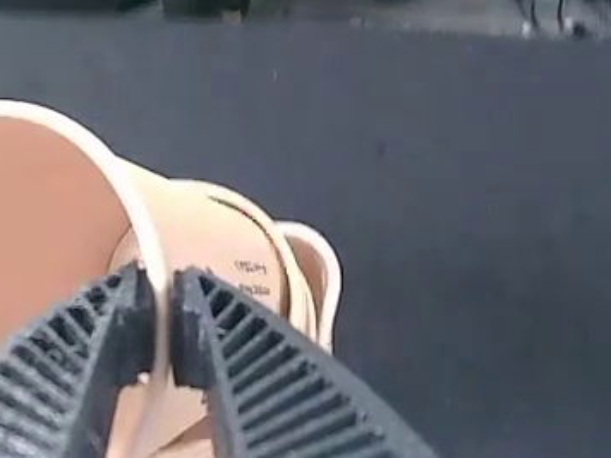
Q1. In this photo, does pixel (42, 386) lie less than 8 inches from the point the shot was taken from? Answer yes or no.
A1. yes

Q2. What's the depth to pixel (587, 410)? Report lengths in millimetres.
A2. 344 millimetres

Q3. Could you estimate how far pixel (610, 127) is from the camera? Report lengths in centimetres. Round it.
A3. 40 centimetres

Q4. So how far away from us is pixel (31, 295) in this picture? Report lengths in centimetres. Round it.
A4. 20 centimetres

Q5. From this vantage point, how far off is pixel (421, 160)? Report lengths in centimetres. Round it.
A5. 39 centimetres

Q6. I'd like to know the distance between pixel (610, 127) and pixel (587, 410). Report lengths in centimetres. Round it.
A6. 14 centimetres

